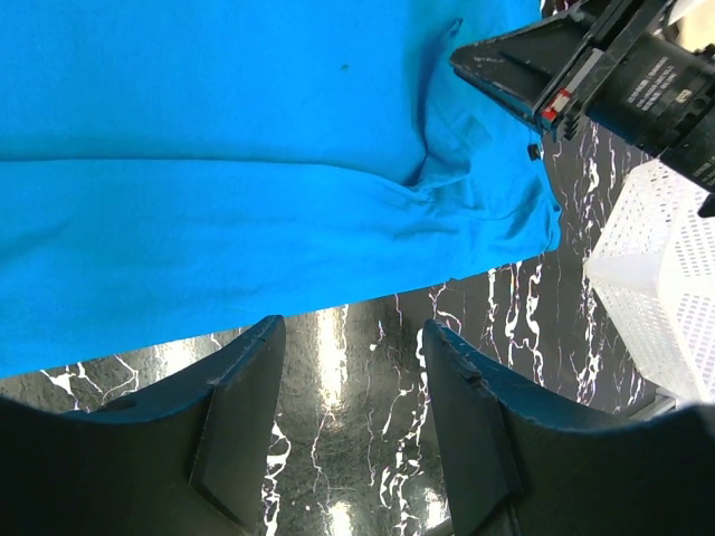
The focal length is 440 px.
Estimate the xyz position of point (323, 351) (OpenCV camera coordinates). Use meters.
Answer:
(-0.027, 0.060, 0.331)

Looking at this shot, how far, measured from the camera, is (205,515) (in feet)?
0.255

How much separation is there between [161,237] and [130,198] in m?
0.027

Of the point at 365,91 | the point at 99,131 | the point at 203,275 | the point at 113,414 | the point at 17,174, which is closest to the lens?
the point at 113,414

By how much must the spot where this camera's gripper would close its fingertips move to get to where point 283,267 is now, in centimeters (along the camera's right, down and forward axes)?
(-5.1, -2.3, 15.2)

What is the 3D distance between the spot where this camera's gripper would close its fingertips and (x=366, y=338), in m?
0.209

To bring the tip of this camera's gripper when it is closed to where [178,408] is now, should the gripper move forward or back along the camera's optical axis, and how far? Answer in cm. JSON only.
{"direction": "back", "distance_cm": 7.7}

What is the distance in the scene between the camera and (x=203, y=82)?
263 mm

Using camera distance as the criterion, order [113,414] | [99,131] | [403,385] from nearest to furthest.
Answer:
1. [113,414]
2. [99,131]
3. [403,385]

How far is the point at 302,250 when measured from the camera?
0.309 m

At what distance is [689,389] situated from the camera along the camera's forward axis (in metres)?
0.584

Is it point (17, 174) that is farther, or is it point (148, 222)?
point (148, 222)

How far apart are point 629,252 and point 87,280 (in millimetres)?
531

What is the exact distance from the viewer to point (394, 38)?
1.139 feet

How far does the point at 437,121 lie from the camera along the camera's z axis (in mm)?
369

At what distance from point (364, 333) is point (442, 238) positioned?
108 mm

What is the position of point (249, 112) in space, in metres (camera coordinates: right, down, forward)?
(-0.071, -0.104, 0.282)

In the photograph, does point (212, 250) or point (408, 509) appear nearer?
point (212, 250)

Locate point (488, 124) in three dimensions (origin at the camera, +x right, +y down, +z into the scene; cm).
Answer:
(12.0, -13.6, 40.1)

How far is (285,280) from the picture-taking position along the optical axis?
0.994 ft

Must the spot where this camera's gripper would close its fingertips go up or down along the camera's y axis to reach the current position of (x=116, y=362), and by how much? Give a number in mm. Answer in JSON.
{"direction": "down", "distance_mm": 33}

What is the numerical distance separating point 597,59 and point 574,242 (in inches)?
12.65

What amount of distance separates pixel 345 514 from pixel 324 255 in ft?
0.705

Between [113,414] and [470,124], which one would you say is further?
[470,124]

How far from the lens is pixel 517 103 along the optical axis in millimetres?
288

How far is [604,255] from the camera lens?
53.7 centimetres

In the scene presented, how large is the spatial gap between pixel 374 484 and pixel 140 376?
0.723ft
